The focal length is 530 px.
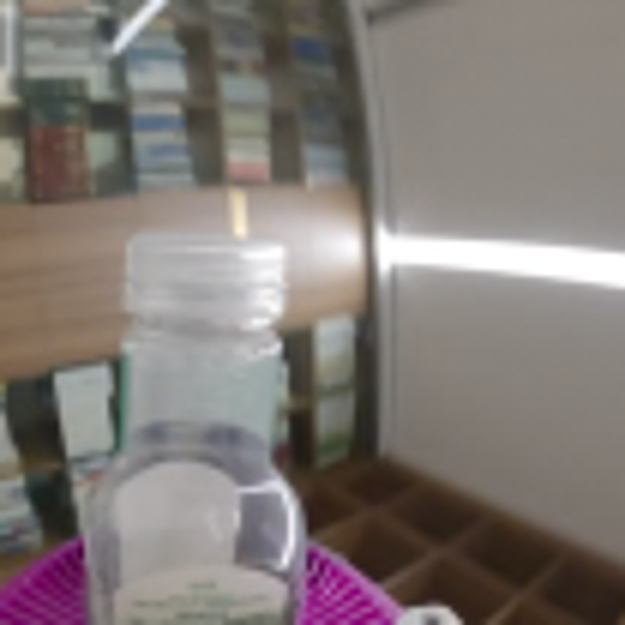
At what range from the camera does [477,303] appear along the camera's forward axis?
9.461ft

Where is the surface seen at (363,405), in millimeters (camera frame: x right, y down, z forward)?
(347, 594, 3384)

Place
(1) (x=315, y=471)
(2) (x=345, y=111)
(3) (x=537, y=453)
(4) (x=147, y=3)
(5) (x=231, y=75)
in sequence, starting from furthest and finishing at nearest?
(1) (x=315, y=471)
(2) (x=345, y=111)
(3) (x=537, y=453)
(5) (x=231, y=75)
(4) (x=147, y=3)

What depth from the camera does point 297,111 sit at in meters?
2.766

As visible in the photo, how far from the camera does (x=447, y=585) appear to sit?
236.8 cm

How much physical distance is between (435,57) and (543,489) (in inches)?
96.62

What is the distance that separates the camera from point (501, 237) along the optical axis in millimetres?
2684

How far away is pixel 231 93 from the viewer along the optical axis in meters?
2.518

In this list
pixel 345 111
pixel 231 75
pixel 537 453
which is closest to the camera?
pixel 231 75

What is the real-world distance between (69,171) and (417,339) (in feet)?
7.244

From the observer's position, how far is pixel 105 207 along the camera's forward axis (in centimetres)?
220.3

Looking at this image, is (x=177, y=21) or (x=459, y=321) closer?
(x=177, y=21)

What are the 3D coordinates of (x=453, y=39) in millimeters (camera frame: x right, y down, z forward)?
(872, -1500, 2577)

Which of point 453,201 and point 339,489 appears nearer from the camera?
point 453,201

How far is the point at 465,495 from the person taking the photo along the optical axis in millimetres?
2933

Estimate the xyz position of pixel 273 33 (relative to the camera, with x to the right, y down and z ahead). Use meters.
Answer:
(-0.138, -1.545, 2.625)

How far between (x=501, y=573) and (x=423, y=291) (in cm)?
174.4

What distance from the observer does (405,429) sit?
338.3 centimetres

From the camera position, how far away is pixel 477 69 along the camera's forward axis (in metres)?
2.520

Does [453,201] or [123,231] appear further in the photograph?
[453,201]

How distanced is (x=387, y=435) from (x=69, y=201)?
8.160ft

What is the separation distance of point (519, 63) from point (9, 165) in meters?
2.517

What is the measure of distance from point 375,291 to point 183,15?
1.946 m
